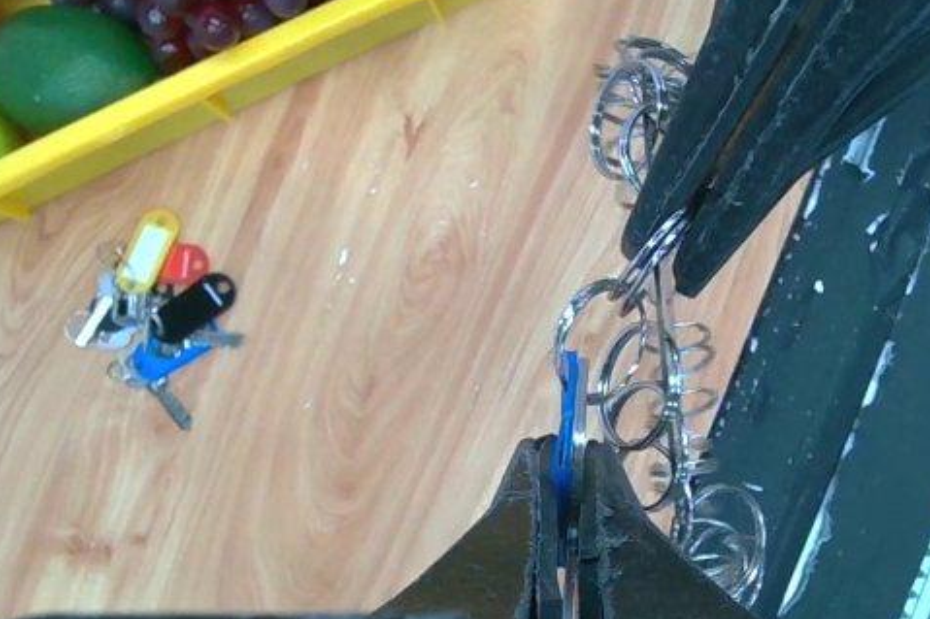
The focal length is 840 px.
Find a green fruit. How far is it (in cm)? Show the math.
Pixel: (66, 61)
Edges: (35, 6), (89, 113)
Apparent size = sqrt((89 - 35)**2 + (113 - 6)**2) = 120 px
True size ~ 5.6 cm
Depth = focal length * true size / apparent size = 840 * 5.6 / 120 = 39.2 cm
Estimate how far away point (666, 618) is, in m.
0.076
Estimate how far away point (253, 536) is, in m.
0.439
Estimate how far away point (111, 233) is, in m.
0.454
